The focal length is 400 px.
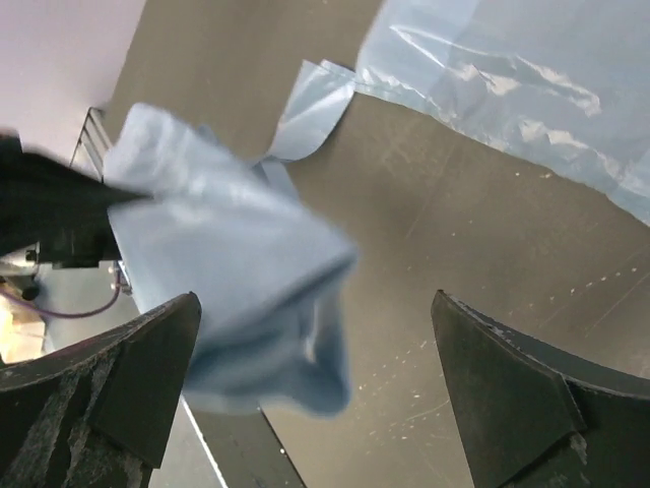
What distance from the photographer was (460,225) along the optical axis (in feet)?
1.029

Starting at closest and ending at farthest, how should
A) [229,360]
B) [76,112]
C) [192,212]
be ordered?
1. [229,360]
2. [192,212]
3. [76,112]

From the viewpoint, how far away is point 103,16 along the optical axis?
2.083 feet

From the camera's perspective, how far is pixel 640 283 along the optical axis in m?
0.244

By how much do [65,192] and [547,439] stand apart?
0.799 feet

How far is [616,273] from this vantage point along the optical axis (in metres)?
0.252

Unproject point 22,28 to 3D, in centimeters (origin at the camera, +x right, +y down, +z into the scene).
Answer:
(-45.5, -32.9, 59.5)

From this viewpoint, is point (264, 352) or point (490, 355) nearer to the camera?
point (490, 355)

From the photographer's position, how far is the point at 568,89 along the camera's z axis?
26.7 centimetres

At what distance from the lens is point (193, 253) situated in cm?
19.6

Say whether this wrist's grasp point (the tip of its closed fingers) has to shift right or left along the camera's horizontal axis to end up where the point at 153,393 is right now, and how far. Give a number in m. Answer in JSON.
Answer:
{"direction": "left", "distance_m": 0.044}

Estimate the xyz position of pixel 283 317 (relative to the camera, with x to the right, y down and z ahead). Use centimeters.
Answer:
(-1.7, 3.0, 17.0)

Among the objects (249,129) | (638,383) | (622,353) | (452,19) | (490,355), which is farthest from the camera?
(249,129)

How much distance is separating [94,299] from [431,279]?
645 mm

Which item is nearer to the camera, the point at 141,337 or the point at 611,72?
the point at 141,337

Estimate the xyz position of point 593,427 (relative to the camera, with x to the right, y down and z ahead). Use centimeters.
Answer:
(4.3, 2.9, 6.3)

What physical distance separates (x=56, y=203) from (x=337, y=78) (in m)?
0.273

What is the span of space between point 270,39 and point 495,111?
272 millimetres

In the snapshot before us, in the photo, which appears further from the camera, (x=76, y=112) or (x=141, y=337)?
(x=76, y=112)

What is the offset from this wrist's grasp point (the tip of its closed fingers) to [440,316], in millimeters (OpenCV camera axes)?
(45, 5, -7)

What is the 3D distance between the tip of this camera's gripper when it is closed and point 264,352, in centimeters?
3.9

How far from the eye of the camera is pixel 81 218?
0.224 metres

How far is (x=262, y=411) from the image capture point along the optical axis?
456 millimetres

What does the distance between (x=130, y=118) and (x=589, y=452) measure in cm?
34.4

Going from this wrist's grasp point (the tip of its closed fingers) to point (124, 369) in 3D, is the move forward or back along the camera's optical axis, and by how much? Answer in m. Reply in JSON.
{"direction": "back", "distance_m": 0.056}

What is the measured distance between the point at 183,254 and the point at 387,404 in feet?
0.802

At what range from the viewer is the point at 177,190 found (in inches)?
9.45
